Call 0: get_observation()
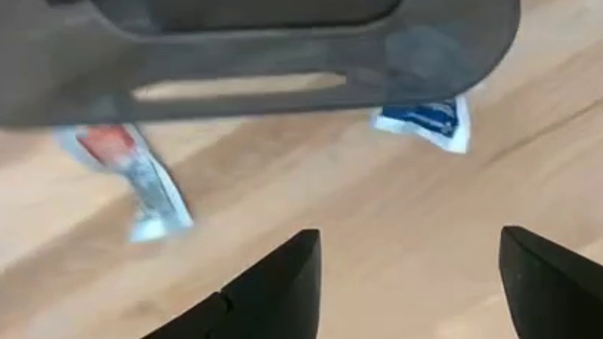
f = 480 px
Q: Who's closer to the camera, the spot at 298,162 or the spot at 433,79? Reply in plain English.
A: It's the spot at 433,79.
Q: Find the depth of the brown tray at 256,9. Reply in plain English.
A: I'd say 182 mm.
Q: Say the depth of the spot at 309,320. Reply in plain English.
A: 91 mm.
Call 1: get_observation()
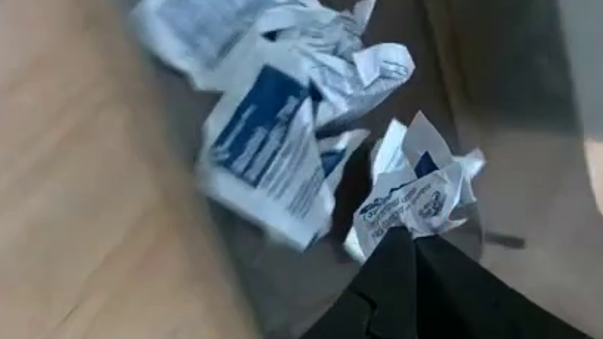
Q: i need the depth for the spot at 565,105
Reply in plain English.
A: Estimated at 162 mm.
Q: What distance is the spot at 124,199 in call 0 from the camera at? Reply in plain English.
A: I'd say 213 mm.
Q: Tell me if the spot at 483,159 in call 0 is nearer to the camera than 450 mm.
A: Yep
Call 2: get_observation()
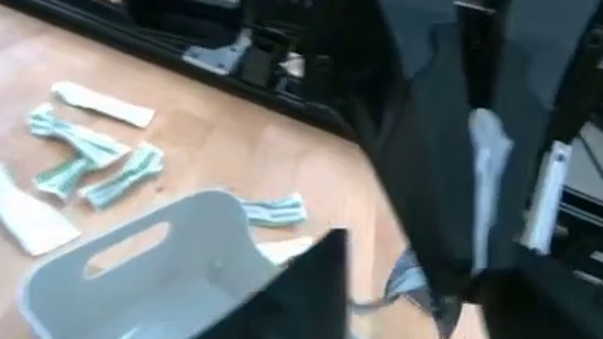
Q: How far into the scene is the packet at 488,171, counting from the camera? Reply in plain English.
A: 80 mm, roughly.
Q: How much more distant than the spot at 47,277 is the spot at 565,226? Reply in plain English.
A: Around 350 mm, I think.
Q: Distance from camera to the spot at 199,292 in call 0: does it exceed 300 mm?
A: Nope
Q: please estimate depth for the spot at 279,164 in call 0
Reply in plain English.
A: 207 mm from the camera.
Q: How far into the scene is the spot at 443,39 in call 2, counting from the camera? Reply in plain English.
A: It's roughly 93 mm from the lens.
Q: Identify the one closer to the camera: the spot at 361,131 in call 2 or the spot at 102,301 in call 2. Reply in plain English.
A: Should be the spot at 361,131 in call 2.
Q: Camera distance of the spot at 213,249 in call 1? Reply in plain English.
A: The camera is 158 mm from the spot at 213,249 in call 1.
